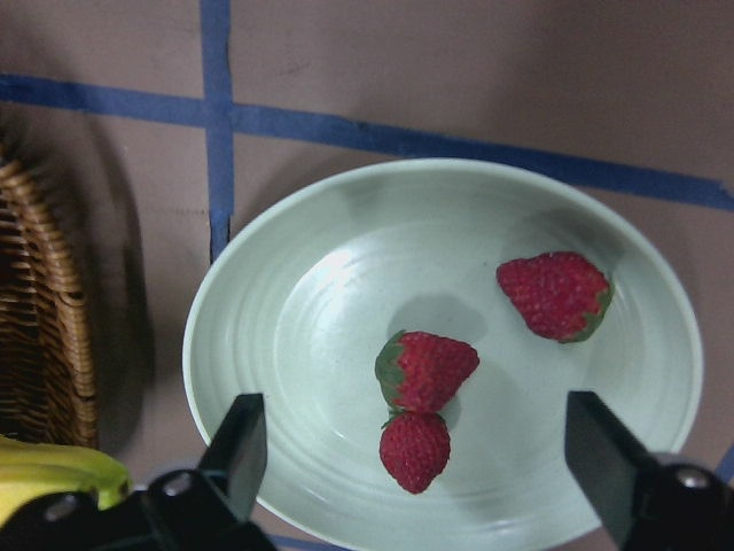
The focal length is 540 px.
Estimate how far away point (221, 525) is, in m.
0.08
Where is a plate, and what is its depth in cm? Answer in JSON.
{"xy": [381, 249], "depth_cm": 19.6}
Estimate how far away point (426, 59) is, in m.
0.17
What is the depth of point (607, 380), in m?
0.21
